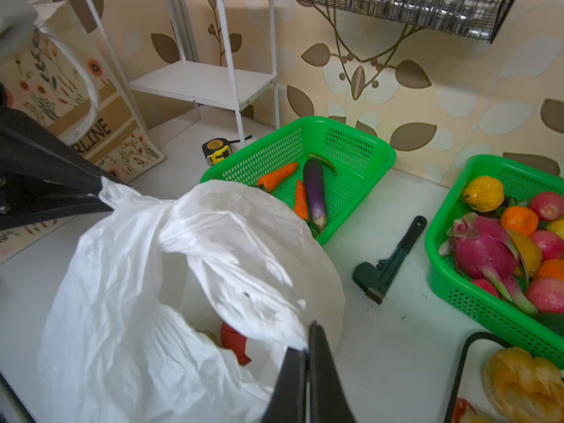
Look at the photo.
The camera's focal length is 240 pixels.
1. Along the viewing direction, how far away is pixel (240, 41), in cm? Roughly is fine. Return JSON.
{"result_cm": 71}
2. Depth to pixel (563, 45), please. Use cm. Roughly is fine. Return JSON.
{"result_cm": 34}
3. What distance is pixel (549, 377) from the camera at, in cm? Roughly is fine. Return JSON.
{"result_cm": 25}
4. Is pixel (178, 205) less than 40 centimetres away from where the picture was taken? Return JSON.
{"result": true}
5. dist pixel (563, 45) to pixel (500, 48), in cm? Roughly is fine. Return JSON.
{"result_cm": 9}
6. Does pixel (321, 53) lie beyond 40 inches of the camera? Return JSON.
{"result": false}
